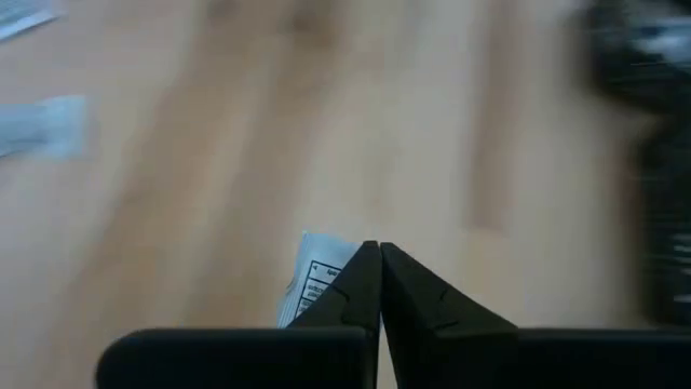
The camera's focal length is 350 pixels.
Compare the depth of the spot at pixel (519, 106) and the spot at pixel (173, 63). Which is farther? the spot at pixel (519, 106)
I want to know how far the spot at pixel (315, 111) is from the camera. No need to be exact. approx. 20 centimeters
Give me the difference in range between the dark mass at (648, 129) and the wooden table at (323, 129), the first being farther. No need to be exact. approx. 6 centimeters
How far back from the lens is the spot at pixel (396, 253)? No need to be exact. approx. 10 centimeters
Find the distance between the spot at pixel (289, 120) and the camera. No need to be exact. approx. 19 centimeters
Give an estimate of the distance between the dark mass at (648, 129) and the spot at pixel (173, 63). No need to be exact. approx. 33 centimeters
